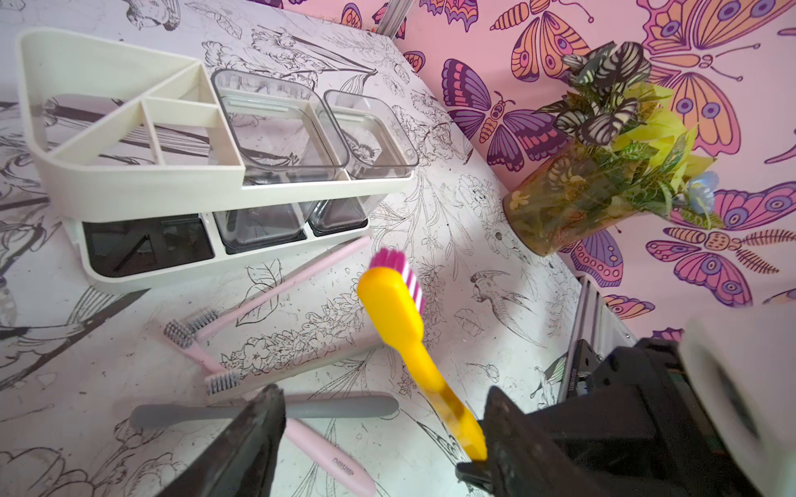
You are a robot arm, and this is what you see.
**Relative to the gripper, how far over to the left or right is the grey toothbrush at <374, 406>? Reply in plain English.**
It comes to 0.9 cm left.

**What's the approach distance from the fingertips to the grey toothbrush at <374, 406>? Reply in plain English.**
8.8 cm or so.

